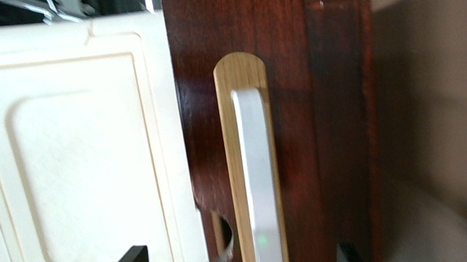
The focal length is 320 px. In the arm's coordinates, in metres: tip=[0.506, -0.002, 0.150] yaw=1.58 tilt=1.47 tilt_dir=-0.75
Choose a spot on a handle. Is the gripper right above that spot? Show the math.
Handle: pixel (262, 210)
Going straight down, the gripper lands at: (261, 229)
Offset right in the picture ≈ -0.008 m
Offset up in the picture ≈ 0.007 m
Picture right, in the arm's axes = (cos(yaw), sin(yaw)) = (cos(1.58), sin(1.58)) = (-0.009, 1.000)
Picture up, in the arm's axes = (-sin(yaw), cos(yaw)) = (-1.000, -0.009)
Move = offset right × picture right + offset up × picture up = -0.008 × (-0.009, 1.000) + 0.007 × (-1.000, -0.009) = (-0.007, -0.008) m
Target = tip + move = (0.506, -0.002) + (-0.007, -0.008) = (0.499, -0.010) m
Length of the move = √((-0.007)² + (-0.008)²) = 0.011 m
Lined up (within 0.02 m)? 0.011 < 0.02, so yes
